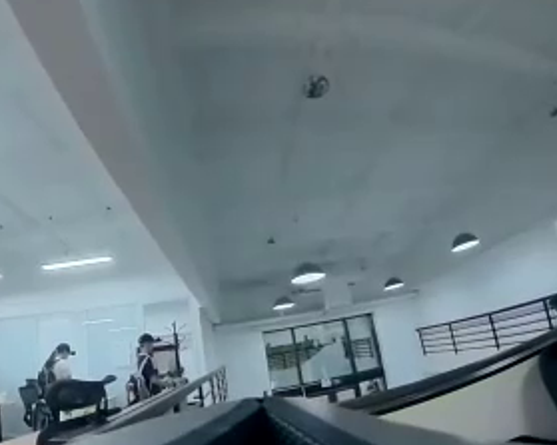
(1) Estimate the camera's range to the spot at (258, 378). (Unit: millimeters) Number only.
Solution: 6556
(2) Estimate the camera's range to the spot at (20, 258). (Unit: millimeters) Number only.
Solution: 4639
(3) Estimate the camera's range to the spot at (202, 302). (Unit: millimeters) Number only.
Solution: 4565
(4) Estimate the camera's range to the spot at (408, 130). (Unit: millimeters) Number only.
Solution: 3897
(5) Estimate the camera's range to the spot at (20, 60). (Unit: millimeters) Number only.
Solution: 1890
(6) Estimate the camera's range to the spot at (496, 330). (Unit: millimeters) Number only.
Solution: 5199
